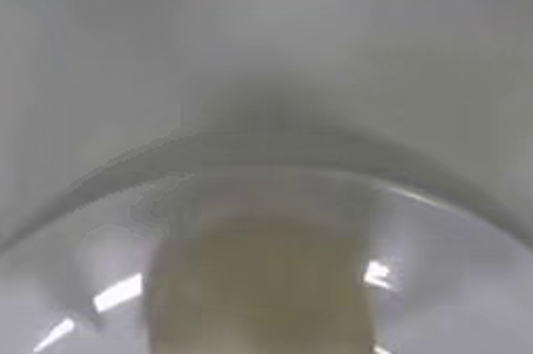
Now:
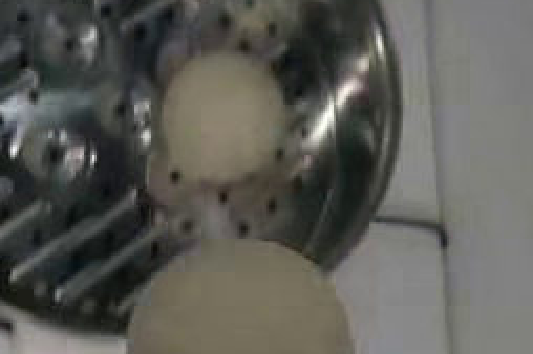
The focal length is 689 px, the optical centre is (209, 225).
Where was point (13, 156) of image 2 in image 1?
out of view
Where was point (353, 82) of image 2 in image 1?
out of view
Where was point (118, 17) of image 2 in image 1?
out of view
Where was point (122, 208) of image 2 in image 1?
out of view
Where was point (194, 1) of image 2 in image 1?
out of view
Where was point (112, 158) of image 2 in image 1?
out of view
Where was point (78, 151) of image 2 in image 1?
out of view
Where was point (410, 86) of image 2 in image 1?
out of view
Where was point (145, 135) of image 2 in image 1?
out of view
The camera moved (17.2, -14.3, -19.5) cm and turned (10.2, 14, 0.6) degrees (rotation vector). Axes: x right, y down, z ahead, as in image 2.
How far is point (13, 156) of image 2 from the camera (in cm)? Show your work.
Same point in image 1: out of view, so can't triangulate
Depth by eye ~ 39.0 cm
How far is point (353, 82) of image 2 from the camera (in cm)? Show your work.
Same point in image 1: out of view, so can't triangulate
Depth by eye ~ 40.4 cm
